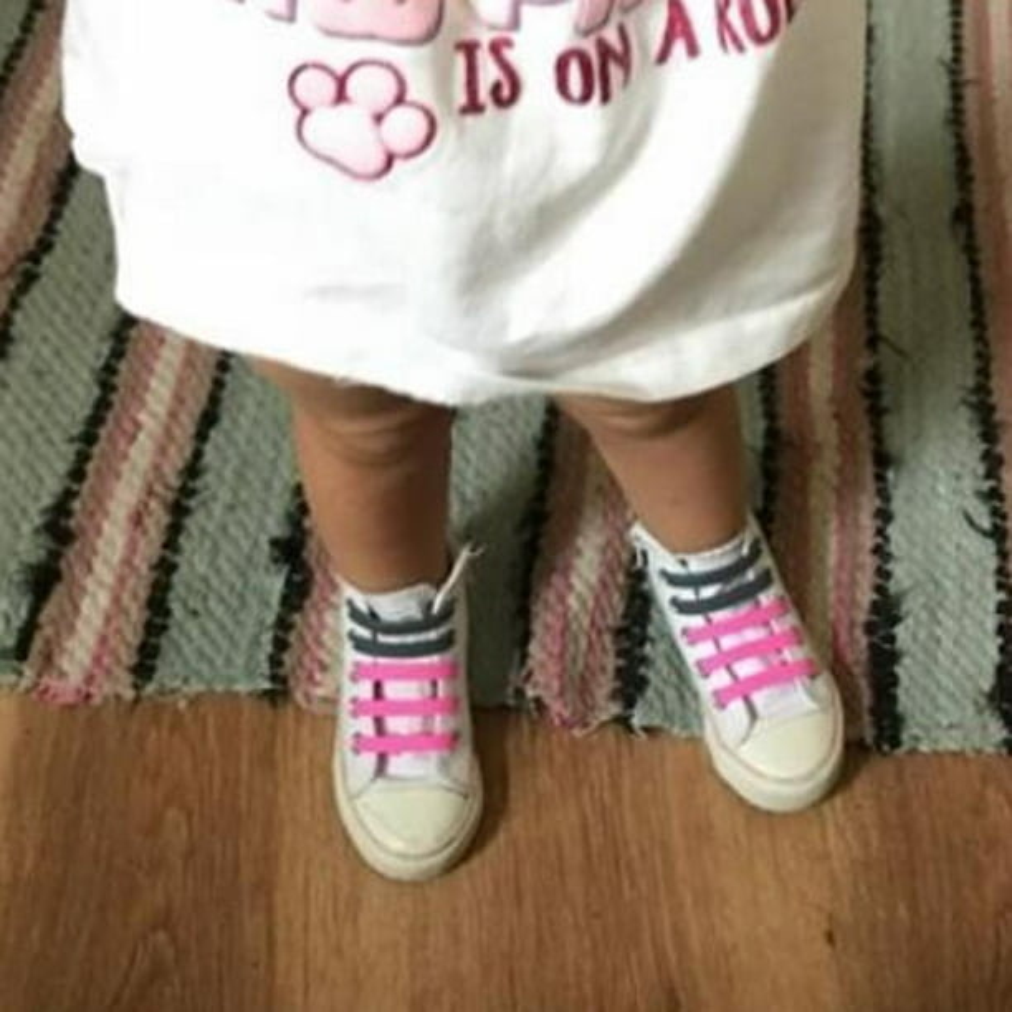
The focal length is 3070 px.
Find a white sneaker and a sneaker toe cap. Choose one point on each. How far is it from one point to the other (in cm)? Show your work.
White sneaker: pixel (407, 728), depth ≈ 143.6 cm
Sneaker toe cap: pixel (414, 819), depth ≈ 141.7 cm
Difference in the image plane ≈ 4.1 cm
Depth difference = 143.6 − 141.7 = 1.9 cm
Straight-line distance = √(difference in the image plane² + depth difference²) = √(4.1² + 1.9²) = 4.5 cm
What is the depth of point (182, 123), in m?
1.155
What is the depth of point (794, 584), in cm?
150.6
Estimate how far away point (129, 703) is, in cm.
147.9
